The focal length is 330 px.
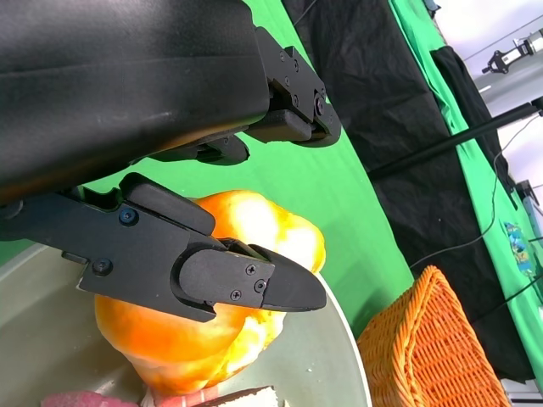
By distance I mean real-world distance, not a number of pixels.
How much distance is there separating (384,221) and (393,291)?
0.369ft

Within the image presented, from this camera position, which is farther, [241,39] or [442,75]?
[442,75]

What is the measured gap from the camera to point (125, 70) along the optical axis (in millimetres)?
67

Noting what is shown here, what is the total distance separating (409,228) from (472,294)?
21.3 cm

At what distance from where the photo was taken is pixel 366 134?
83.0 centimetres

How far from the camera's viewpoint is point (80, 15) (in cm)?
6.1

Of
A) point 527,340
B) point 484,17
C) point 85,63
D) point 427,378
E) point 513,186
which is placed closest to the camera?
point 85,63

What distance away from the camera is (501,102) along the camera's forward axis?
1421 millimetres

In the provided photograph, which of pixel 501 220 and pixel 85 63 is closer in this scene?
pixel 85 63

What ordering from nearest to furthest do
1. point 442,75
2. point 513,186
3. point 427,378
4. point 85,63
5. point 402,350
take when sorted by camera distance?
point 85,63 → point 402,350 → point 427,378 → point 442,75 → point 513,186

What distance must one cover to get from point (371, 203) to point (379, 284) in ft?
0.430

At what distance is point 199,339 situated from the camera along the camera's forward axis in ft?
0.432

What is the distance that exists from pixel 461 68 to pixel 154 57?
1.266 metres

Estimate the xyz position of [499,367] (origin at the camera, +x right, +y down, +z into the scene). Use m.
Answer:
(0.549, 0.403, 0.808)

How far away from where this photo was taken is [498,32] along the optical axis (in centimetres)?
149.9

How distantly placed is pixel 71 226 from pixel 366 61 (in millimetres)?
820

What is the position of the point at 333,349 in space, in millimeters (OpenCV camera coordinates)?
(36, 93, 211)

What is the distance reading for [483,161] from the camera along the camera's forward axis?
0.862m

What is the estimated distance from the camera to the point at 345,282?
382mm

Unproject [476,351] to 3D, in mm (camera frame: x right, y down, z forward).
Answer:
(231, 171, 380)

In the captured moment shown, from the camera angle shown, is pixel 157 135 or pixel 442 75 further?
pixel 442 75

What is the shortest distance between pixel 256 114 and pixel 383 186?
2.593 feet

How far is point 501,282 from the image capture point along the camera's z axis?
2.477 ft
